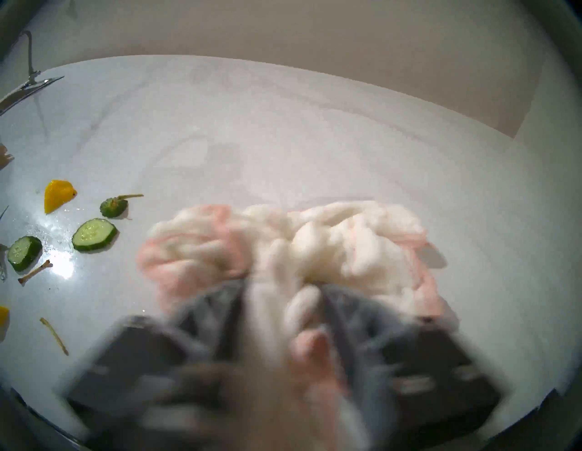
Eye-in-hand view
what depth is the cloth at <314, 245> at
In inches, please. 4.4 inches or so.
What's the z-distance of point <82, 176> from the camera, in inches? I'd estimate 6.8 inches.
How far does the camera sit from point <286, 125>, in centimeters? 28.8 centimeters.
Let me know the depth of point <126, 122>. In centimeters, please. Maybe 25.5 centimeters.
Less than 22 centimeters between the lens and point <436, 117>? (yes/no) No.
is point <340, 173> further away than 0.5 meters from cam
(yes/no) No.
